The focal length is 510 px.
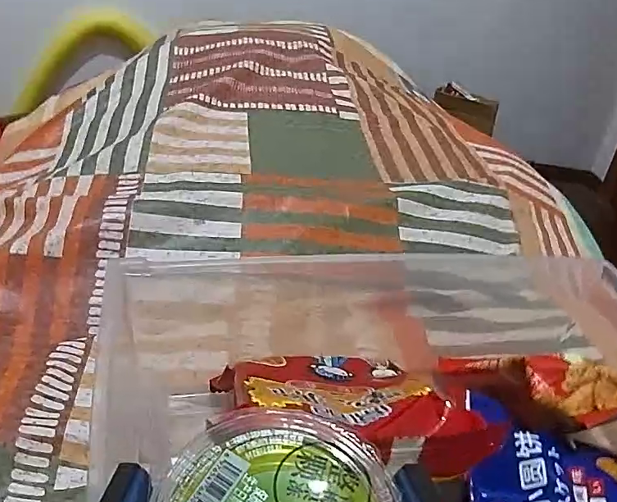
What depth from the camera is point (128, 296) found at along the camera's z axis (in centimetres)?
18.1

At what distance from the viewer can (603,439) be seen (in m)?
0.172

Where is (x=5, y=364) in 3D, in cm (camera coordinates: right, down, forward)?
(-15.9, 5.4, 22.4)

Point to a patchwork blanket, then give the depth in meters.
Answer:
(274, 163), 0.419 meters

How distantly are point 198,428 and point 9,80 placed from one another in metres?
1.449

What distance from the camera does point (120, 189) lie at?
35.9cm

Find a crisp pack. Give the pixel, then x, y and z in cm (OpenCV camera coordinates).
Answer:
(586, 383), at (11.6, 4.9, 18.0)

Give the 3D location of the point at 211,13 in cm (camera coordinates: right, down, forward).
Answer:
(-26.6, -71.0, 135.1)

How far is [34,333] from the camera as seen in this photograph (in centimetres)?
25.4

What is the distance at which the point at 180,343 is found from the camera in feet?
0.844

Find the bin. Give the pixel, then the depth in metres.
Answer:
(109,343), 0.149 metres

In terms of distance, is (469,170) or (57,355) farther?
(469,170)

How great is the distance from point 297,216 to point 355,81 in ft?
0.878

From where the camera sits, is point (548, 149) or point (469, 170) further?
point (548, 149)

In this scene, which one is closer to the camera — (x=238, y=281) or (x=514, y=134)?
(x=238, y=281)

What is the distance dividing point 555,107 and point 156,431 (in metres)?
2.164

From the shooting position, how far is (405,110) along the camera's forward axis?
21.21 inches

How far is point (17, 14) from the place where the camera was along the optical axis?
1139mm

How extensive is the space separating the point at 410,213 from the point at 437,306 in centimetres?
9.9

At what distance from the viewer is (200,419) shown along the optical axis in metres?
0.213
